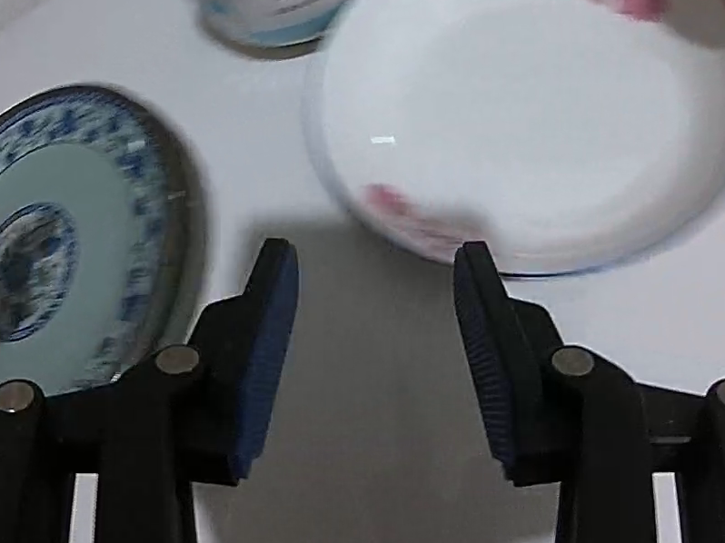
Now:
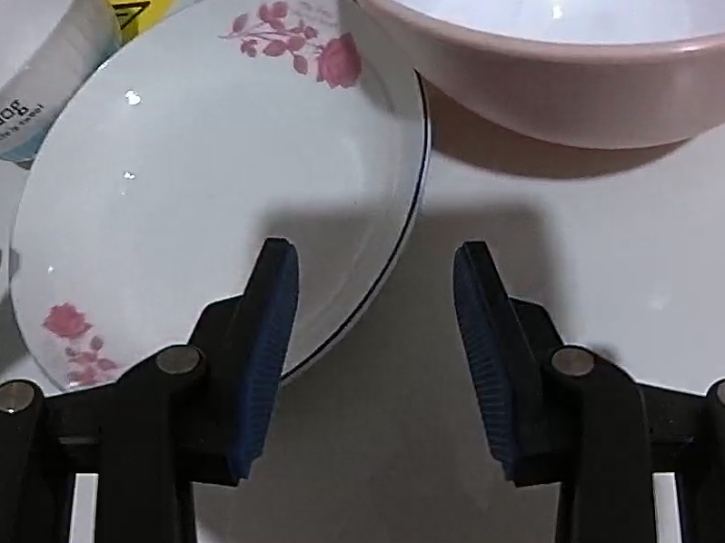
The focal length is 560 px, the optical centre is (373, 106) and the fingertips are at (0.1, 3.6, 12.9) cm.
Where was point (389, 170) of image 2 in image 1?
[708, 90]
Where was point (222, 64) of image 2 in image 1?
out of view
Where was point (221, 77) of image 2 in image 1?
out of view
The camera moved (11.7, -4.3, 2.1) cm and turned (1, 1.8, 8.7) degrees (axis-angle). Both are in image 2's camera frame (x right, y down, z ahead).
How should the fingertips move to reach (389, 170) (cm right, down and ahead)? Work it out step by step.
In image 1: (708, 90)
Lens distortion: too large to triangulate
Depth ~ 17.8 cm
Right of the camera = (x - centre x) * depth / focal length = (389 - 373) * 17.8 / 560 = 0.5 cm
Down from the camera = (y - centre y) * depth / focal length = (170 - 106) * 17.8 / 560 = 2.0 cm
Offset = (right, down, depth) - fingertips = (0.5, 2.0, 17.8) - (0.1, 3.6, 12.9) = (0.4, -1.6, 4.9) cm
If I closed now, would that point be between the fingertips? no
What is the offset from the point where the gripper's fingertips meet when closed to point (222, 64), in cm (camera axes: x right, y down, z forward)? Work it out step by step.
In image 1: out of view, so can't triangulate
Depth ~ 23.4 cm
Right of the camera ~ -6.5 cm
Down from the camera ~ -1.8 cm
Offset = (right, down, depth) - fingertips = (-6.5, -1.8, 23.4) - (0.1, 3.6, 12.9) = (-6.6, -5.4, 10.5) cm
If I closed now, would that point be between the fingertips? no
